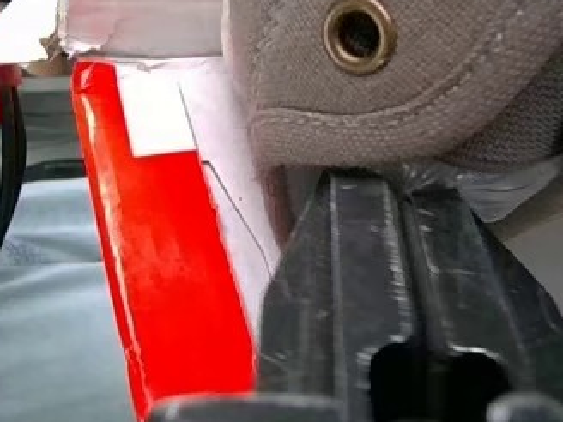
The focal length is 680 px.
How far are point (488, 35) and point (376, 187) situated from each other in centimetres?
2.2

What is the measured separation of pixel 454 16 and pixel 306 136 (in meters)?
0.026

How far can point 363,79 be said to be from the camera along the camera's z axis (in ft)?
0.264

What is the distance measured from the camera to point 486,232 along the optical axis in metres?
0.076

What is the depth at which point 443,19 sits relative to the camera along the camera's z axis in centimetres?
7.1

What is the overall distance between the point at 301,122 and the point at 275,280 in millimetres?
25

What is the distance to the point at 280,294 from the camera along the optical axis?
71 mm

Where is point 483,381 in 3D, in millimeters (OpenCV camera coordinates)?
(19, 16, 65)

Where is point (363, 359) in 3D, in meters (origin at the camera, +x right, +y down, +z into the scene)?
(0.007, 0.013, 0.062)

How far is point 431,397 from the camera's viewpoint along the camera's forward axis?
6.6cm

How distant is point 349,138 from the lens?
8.3cm

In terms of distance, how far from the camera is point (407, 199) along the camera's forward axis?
8.1cm

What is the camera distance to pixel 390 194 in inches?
3.11

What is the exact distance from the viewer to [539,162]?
9.5 centimetres

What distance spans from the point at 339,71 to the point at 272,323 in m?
0.033

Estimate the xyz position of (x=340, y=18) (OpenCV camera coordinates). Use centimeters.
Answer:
(0.7, -2.3, 7.9)

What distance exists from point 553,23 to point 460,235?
2.5cm
